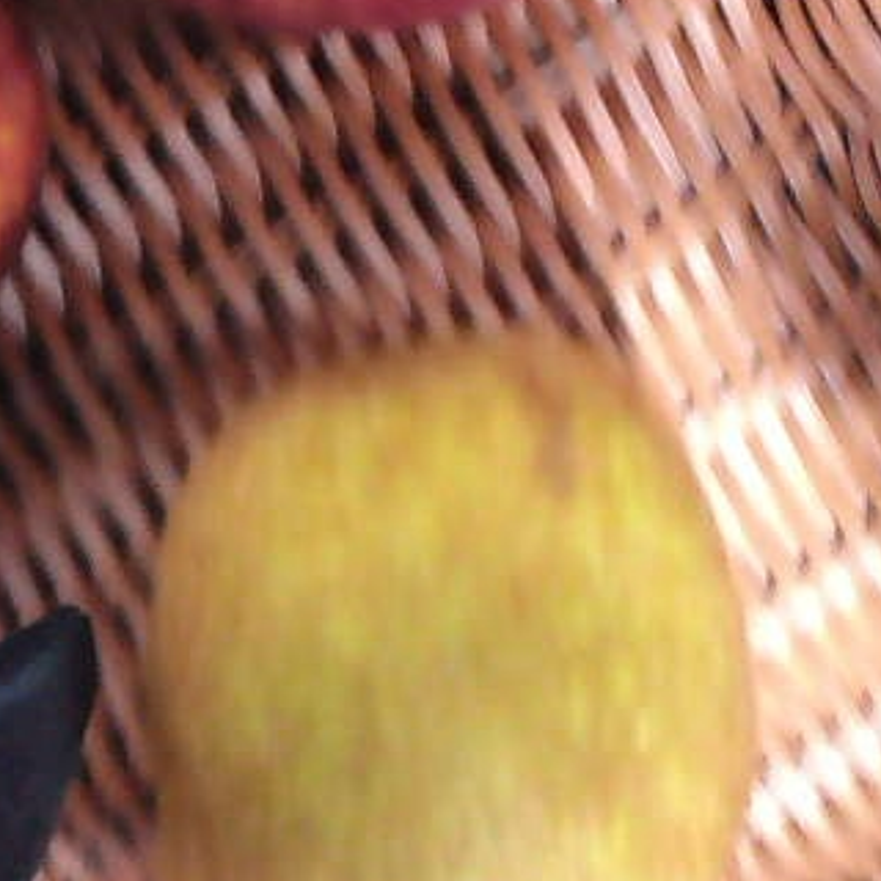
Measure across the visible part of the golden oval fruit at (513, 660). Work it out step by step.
Physical size: about 5.9 cm
Edges: (144, 660), (747, 660)
Size in the image = 747 - 144 = 603 px
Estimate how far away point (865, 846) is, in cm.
16.4
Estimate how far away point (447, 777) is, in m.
0.110
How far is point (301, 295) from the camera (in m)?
0.154
